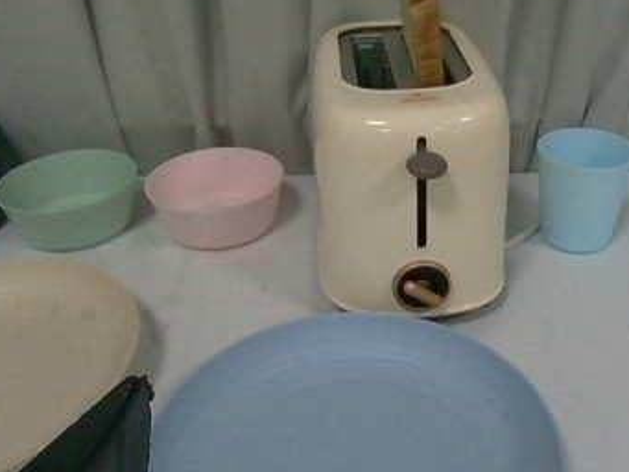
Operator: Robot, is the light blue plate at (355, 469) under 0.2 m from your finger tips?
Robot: nope
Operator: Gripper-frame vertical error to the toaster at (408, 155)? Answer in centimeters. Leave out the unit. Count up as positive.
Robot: -12.6
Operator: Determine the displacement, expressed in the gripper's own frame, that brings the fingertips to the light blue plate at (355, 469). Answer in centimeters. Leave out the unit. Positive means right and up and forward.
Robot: (-1.3, -25.7, 20.7)
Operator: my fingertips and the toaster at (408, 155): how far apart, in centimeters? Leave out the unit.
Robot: 36.0
